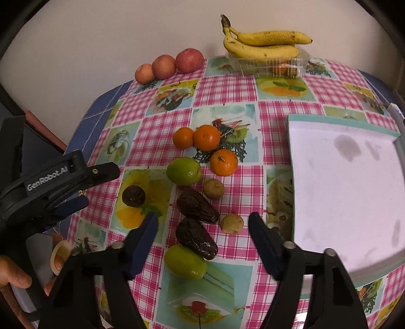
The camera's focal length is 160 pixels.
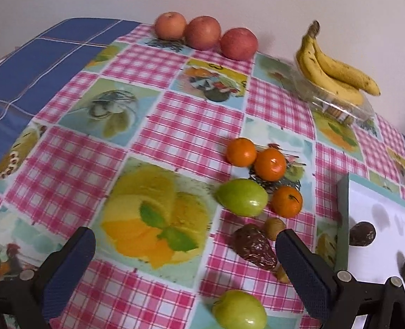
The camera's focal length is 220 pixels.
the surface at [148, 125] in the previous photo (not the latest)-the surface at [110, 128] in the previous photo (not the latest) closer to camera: the surface at [148, 125] in the previous photo (not the latest)
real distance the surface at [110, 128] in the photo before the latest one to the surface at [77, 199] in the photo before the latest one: 0.26 m
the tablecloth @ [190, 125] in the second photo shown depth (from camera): 0.29 m
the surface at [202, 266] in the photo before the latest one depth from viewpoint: 0.14 m
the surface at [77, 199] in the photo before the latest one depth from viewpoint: 0.17 m
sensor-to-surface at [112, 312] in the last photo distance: 0.15 m
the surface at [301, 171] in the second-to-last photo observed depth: 0.17 m
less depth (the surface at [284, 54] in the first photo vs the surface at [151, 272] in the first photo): the surface at [151, 272] in the first photo
